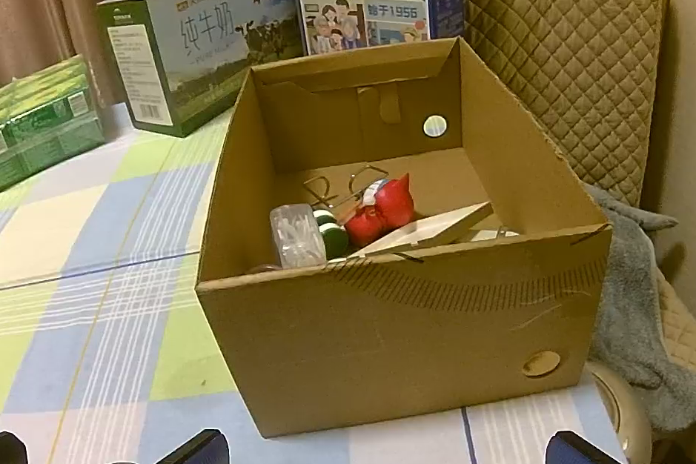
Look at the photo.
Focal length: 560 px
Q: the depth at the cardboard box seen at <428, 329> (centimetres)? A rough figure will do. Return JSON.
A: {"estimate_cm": 29}
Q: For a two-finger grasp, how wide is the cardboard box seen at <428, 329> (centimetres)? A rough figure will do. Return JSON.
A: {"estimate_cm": 22}
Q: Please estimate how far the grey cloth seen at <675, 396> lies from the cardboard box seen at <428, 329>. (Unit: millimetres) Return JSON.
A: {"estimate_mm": 534}
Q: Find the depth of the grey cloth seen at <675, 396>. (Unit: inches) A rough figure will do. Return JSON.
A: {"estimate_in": 26}
